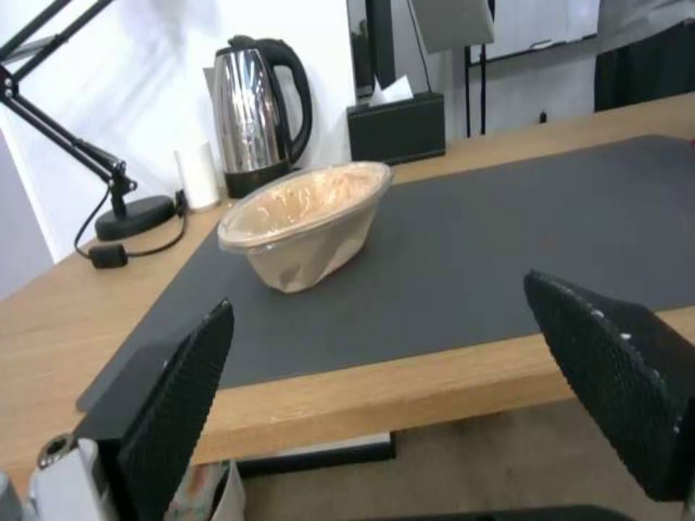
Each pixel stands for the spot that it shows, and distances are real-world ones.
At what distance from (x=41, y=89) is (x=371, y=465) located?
125.3cm

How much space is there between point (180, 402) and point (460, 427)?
1388 millimetres

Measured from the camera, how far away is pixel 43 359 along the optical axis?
353 mm

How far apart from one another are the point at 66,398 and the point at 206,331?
0.284m

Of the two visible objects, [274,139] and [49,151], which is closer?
[274,139]

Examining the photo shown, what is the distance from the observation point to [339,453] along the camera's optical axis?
4.163 feet

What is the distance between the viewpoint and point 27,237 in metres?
0.870

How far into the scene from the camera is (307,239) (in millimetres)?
325

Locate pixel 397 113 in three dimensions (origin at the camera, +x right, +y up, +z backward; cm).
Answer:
(10.1, 23.0, -71.6)

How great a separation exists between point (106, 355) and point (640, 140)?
817mm

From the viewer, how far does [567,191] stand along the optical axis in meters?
0.464

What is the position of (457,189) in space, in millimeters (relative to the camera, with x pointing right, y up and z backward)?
(172, 87, -549)

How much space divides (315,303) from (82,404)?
0.667 ft

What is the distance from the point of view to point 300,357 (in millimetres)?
278

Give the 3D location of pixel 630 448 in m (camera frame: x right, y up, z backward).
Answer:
(0.063, -0.031, -0.078)

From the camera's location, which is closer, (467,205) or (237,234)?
(237,234)

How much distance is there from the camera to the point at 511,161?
0.627 m

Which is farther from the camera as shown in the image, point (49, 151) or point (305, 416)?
point (49, 151)

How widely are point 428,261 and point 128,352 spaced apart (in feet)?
1.007

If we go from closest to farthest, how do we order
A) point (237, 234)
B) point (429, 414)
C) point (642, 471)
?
point (642, 471) → point (429, 414) → point (237, 234)

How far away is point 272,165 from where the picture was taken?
73.3 centimetres

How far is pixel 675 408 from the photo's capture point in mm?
66

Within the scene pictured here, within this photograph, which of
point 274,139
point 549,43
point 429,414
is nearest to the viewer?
point 429,414
